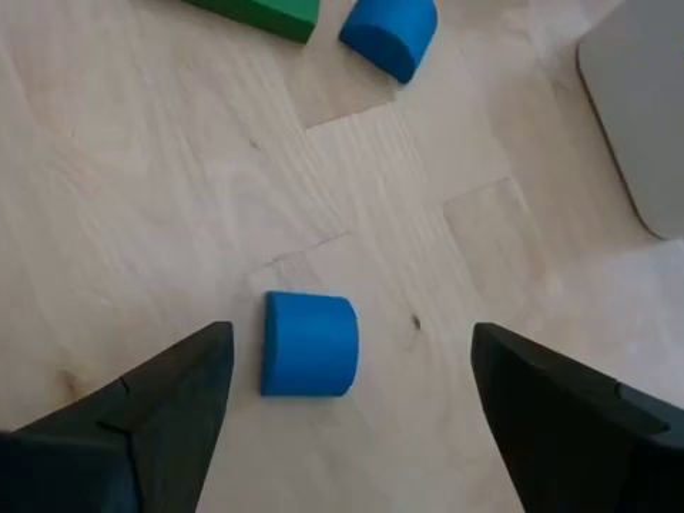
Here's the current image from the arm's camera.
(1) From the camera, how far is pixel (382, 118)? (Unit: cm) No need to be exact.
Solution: 20 cm
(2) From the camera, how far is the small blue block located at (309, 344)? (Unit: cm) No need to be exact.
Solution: 15 cm
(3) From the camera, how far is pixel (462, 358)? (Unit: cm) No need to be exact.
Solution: 20 cm
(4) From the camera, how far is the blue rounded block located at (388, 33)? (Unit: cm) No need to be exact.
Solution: 19 cm
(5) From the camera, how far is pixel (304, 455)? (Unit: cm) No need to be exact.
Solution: 17 cm
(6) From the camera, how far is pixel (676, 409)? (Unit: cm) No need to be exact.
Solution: 7 cm
